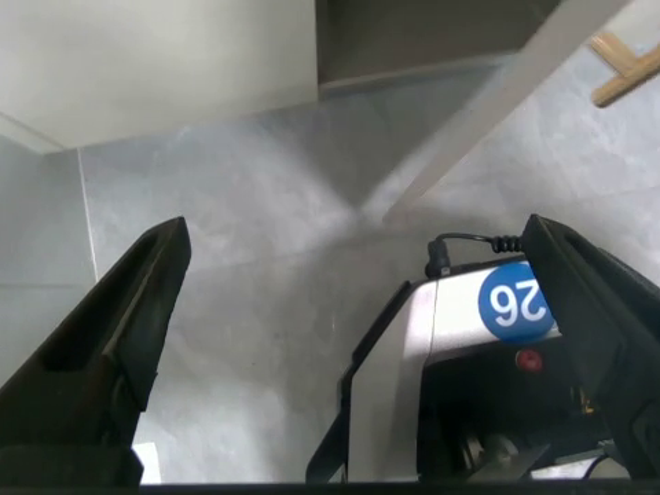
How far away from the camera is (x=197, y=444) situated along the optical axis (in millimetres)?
774

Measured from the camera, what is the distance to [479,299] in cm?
55.0

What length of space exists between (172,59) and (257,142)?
290 millimetres

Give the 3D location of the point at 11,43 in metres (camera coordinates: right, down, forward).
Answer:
(-0.320, -0.205, 0.448)

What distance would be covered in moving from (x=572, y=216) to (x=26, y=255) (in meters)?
0.893

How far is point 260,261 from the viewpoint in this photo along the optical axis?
31.39 inches

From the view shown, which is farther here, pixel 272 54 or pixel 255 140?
pixel 255 140

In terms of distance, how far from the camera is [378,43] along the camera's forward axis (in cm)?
70.1

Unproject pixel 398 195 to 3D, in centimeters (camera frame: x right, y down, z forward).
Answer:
(12.1, -9.2, 80.9)

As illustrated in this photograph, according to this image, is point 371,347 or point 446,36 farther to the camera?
point 446,36

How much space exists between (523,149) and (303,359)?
546mm

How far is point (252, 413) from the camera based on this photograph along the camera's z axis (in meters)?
0.777

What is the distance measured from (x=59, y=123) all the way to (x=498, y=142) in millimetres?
712

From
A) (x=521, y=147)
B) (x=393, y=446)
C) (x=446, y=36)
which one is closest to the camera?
(x=393, y=446)

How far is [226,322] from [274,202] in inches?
8.98

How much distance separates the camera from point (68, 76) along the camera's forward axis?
52.3cm

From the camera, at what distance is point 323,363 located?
0.783 meters

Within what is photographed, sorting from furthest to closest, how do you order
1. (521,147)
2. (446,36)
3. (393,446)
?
(521,147) > (446,36) > (393,446)

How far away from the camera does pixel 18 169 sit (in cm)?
64.5

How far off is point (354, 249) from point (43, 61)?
51.6cm

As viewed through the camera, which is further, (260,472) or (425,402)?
(260,472)

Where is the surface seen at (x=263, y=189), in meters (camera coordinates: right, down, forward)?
(-0.120, -0.104, 0.808)

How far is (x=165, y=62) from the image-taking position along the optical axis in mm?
535
